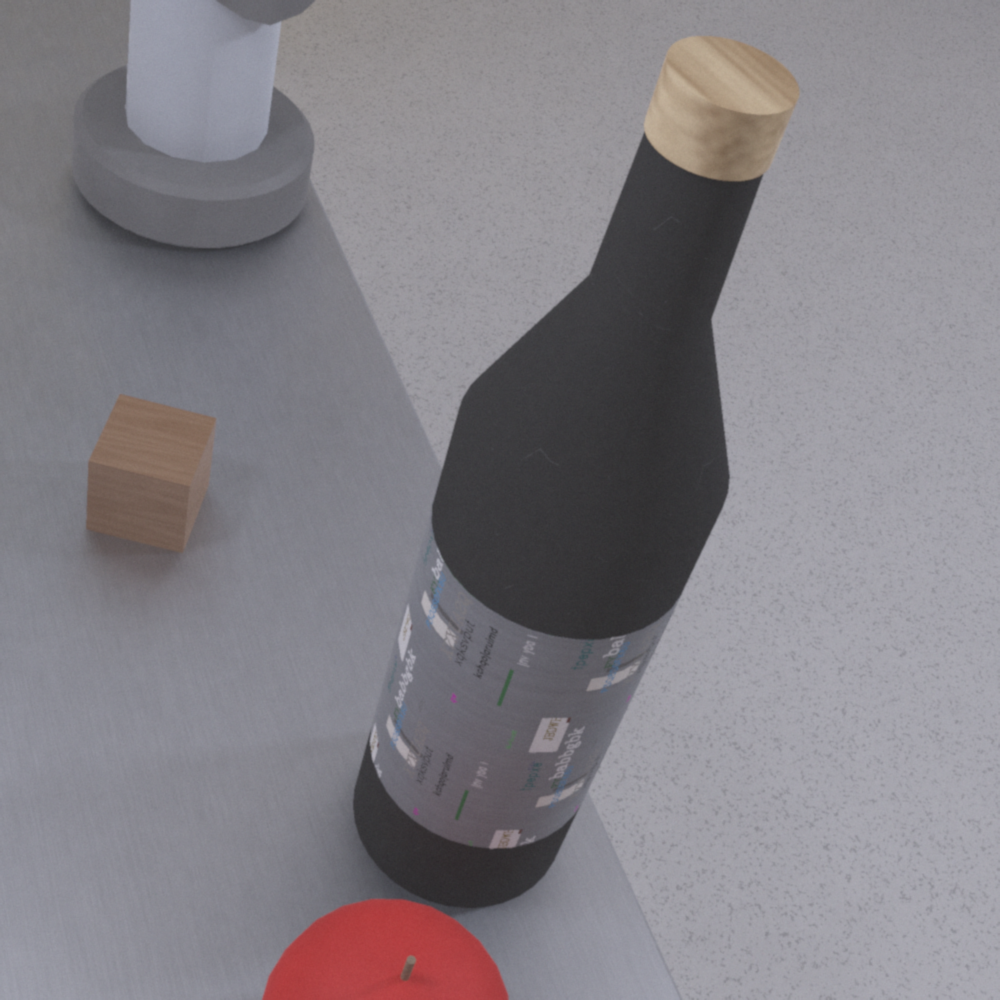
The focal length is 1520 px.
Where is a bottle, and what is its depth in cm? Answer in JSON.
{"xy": [571, 510], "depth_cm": 38.0}
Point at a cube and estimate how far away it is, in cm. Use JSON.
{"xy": [149, 473], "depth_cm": 56.6}
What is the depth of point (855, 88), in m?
2.342
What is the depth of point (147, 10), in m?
0.663
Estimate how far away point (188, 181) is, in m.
0.696
